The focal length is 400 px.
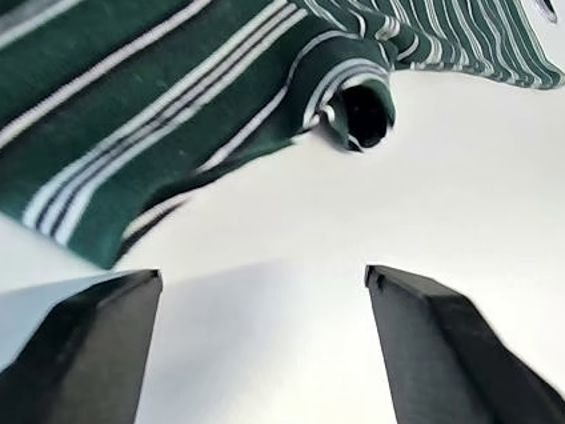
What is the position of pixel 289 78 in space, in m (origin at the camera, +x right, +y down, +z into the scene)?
(0.003, -0.049, 0.150)

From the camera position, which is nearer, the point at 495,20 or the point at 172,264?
the point at 172,264

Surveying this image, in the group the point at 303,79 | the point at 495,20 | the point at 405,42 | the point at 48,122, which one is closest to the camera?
the point at 48,122

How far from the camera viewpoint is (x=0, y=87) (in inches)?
3.83

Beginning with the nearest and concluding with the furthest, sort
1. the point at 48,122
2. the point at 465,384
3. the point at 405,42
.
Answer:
the point at 465,384 < the point at 48,122 < the point at 405,42

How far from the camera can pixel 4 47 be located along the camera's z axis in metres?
0.10

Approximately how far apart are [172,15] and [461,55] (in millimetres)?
210

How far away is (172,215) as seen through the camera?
11.5 centimetres

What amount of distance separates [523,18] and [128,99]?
396mm

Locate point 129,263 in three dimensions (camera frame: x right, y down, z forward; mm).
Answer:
(-40, 13, 105)

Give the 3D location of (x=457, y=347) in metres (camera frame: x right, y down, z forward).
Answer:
(0.028, 0.021, 0.064)

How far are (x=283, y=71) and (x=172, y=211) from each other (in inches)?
2.75

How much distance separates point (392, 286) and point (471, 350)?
0.03m

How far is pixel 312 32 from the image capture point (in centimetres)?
16.0

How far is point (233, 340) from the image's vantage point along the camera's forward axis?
0.376ft

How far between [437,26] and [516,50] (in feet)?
0.40

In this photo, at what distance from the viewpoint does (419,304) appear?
76 mm

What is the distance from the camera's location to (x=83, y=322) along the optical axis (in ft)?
0.23

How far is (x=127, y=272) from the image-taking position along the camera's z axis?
4.03 inches

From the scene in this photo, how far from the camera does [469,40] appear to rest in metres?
0.29

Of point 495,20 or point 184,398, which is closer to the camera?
point 184,398

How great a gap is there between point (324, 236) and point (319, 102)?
0.05 metres

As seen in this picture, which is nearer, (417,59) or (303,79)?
(303,79)
